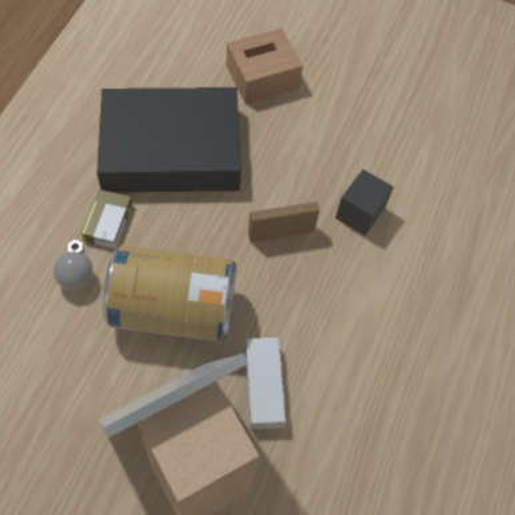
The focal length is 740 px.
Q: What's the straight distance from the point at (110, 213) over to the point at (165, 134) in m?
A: 0.098 metres
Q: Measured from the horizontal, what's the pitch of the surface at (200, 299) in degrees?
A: 28°
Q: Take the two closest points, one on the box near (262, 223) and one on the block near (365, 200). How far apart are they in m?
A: 0.024 metres
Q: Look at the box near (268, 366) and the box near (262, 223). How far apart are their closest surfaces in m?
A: 0.109 metres
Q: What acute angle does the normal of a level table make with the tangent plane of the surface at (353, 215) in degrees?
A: 0°
